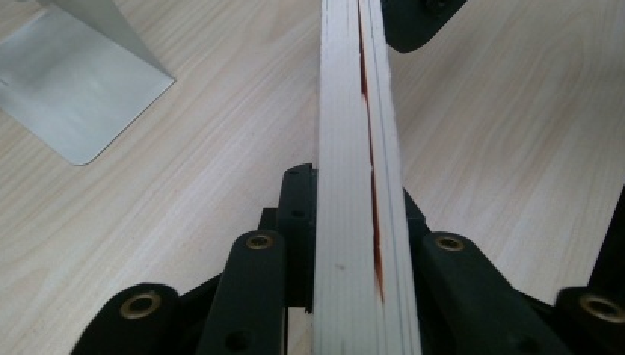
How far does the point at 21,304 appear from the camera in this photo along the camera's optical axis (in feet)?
0.554

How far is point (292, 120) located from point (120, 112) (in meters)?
0.116

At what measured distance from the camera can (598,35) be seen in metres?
0.249

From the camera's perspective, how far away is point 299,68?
0.233 metres

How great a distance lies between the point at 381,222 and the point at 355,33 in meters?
0.057

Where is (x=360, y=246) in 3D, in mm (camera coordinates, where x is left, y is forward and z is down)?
(-10, 67, 14)

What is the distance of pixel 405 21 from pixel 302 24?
15.7 centimetres

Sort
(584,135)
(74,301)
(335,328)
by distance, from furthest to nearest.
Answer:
(584,135)
(74,301)
(335,328)

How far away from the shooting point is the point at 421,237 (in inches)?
3.13

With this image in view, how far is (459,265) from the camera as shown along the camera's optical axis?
0.068 meters

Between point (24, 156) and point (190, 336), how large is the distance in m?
0.218

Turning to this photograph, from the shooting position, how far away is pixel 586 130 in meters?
0.215

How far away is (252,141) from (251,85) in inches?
1.77

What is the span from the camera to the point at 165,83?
0.740 feet

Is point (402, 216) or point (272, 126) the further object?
point (272, 126)

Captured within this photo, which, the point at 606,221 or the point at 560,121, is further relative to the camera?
the point at 560,121

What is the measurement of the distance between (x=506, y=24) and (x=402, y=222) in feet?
0.849

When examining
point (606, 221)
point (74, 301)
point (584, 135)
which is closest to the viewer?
point (74, 301)

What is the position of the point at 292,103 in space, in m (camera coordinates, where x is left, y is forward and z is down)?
(0.014, 0.221, -0.050)

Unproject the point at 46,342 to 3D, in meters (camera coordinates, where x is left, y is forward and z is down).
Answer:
(0.134, 0.162, 0.083)

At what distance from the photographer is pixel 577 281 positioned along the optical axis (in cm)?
17.6

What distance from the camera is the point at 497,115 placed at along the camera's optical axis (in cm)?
21.9

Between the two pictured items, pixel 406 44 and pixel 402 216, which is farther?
pixel 406 44
